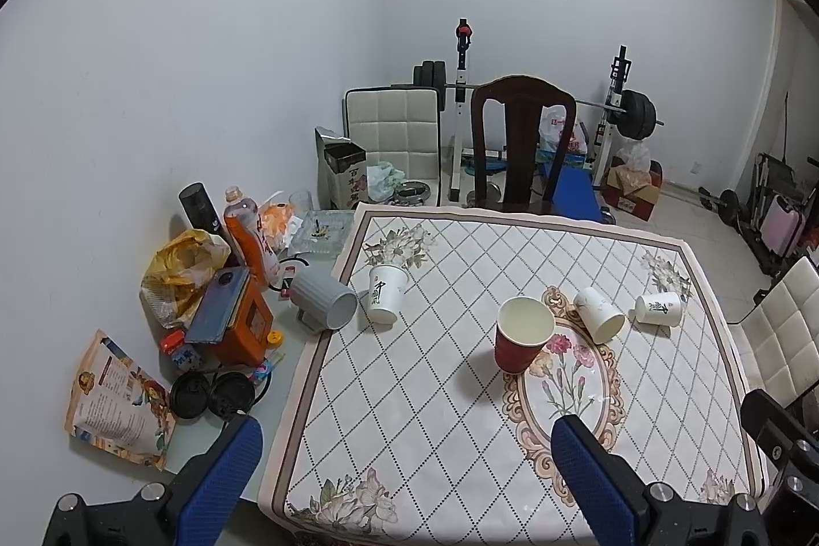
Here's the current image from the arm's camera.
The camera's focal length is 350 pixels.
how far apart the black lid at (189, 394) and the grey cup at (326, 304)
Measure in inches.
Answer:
12.1 inches
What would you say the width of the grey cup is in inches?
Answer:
4.8 inches
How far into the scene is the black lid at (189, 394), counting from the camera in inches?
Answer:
21.2 inches
